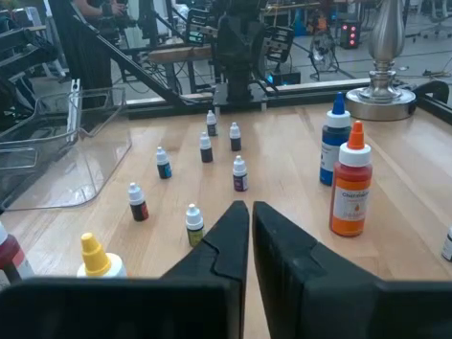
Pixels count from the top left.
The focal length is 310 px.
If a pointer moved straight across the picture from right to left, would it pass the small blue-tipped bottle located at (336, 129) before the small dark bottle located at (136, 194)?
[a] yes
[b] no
[a] yes
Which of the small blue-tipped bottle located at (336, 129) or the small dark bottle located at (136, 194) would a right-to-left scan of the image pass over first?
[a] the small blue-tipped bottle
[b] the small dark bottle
[a] the small blue-tipped bottle
